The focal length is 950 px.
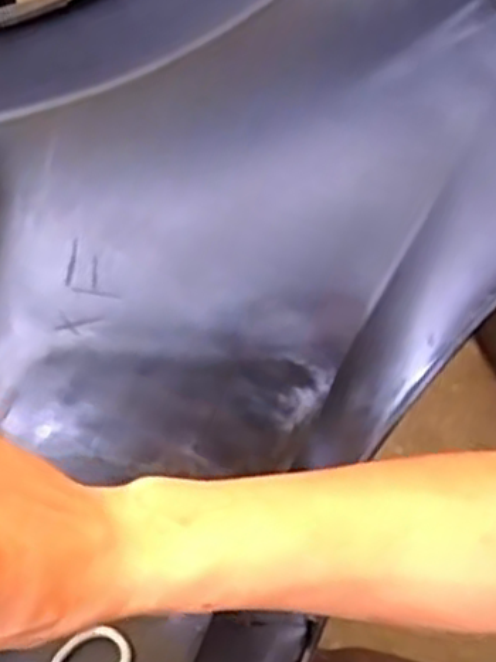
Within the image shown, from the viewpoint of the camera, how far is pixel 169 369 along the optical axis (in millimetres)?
545

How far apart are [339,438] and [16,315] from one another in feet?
0.668

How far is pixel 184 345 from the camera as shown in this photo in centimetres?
54.3

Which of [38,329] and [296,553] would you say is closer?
[296,553]

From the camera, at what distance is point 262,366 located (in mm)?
534

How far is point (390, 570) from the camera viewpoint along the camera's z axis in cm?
38.2

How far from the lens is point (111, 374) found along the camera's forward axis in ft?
1.809

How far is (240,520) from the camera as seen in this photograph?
15.06 inches

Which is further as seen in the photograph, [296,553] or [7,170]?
[7,170]

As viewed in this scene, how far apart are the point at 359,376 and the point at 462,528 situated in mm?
149

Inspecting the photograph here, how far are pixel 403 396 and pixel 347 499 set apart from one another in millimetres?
114

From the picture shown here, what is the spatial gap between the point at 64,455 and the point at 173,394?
0.256 feet

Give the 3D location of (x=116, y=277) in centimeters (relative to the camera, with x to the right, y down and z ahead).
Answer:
(-7.6, -3.0, 54.8)

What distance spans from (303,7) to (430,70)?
73mm

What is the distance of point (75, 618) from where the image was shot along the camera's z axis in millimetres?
358

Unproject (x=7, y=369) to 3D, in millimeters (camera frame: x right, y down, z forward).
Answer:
(-144, 23, 562)

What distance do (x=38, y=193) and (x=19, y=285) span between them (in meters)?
0.055

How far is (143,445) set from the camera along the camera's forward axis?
1.812 feet

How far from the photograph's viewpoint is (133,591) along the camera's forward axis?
36.8 cm

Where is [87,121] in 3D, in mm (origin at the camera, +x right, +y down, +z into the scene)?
(-92, -118, 546)
